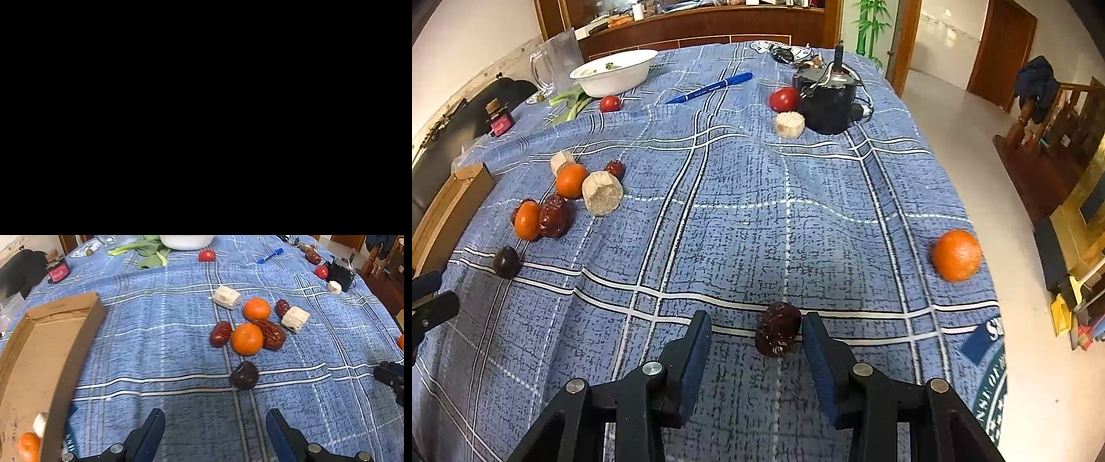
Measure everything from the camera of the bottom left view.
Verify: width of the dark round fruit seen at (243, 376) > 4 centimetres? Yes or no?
No
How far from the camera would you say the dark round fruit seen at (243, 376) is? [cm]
Approx. 16.1 centimetres
